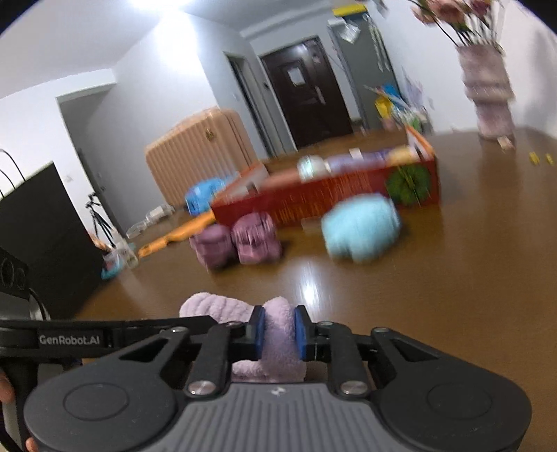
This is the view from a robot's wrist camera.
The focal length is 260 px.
### Depth of the peach ribbed suitcase near <198, 153> from the viewer (mm)? Return JSON.
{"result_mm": 651}

### Is the separation between the counter near <453, 277> and the camera under 110 mm? Return JSON.
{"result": false}

### How far would I have to move to get from the peach ribbed suitcase near <198, 153> to the counter near <453, 277> in a straight line (mm)? Return JSON.
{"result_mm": 663}

### How far away from the viewer does the dark door near <309, 94> sit (mm)? Return JSON.
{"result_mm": 4082}

### Order the spot at <208, 267> and the spot at <167, 77> by distance to the camera: which is closest? Return JSON.
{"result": "spot at <208, 267>"}

### depth from camera for the red box near <328, 194>
Answer in mm. Return JSON.
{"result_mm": 313}

